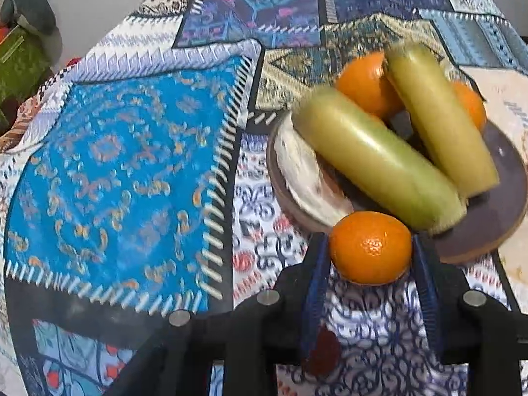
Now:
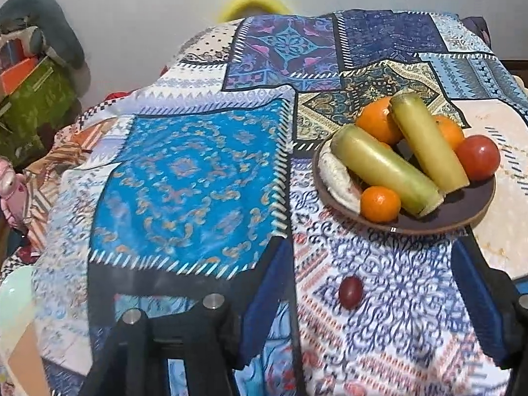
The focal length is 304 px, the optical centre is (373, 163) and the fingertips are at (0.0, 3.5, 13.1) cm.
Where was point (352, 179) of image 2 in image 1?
[323, 170]
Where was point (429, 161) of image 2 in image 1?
[444, 145]
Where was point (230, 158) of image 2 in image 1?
[165, 135]
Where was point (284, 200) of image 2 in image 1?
[224, 200]
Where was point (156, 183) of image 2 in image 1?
[70, 172]
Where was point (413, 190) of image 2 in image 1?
[418, 191]
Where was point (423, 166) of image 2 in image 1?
[433, 153]
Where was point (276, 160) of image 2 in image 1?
[220, 138]
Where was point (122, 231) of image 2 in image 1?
[33, 237]
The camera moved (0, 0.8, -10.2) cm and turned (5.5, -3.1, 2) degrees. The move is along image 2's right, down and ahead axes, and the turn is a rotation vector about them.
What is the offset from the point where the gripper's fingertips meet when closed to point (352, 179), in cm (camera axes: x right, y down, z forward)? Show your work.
In image 1: (323, 170)
Lens distortion: small
Corrected for the turn = (323, 170) rotated by (-5.5, 3.1, -2) degrees = (340, 201)
Parallax in y = 201 - 179 = 22 px
Pixels from centre = 201 - 163 = 38 px
Depth = (focal length * move down - pixels from centre * move ahead) / parallax = (304 * 0.8 - 38 * (-10.2)) / 22 = (243.2 - (-387.6)) / 22 = 630.8 / 22 = 28.7 cm
Right of the camera = (x - centre x) * depth / focal length = (352 - 373) * 28.7 / 304 = -2.0 cm
Down from the camera = (y - centre y) * depth / focal length = (179 - 163) * 28.7 / 304 = 1.5 cm
From the fingertips = (right, down, depth) - fingertips = (-2.0, 1.5, 28.7) - (0.0, 3.5, 13.1) = (-2.0, -2.0, 15.6) cm
Between the fingers? no
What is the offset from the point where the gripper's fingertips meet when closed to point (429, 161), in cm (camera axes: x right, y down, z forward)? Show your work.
In image 1: (444, 145)
Lens distortion: small
Corrected for the turn = (444, 145) rotated by (-5.5, 3.1, -2) degrees = (461, 171)
Parallax in x = 461 - 429 = 32 px
Pixels from centre = 461 - 373 = 88 px
Depth = (focal length * move right - pixels from centre * move ahead) / parallax = (304 * 0 - 88 * (-10.2)) / 32 = (0 - (-897.6)) / 32 = 897.6 / 32 = 28.1 cm
Right of the camera = (x - centre x) * depth / focal length = (429 - 373) * 28.1 / 304 = 5.2 cm
Down from the camera = (y - centre y) * depth / focal length = (161 - 163) * 28.1 / 304 = -0.2 cm
From the fingertips = (right, down, depth) - fingertips = (5.2, -0.2, 28.1) - (0.0, 3.5, 13.1) = (5.2, -3.7, 15.0) cm
Between the fingers? no
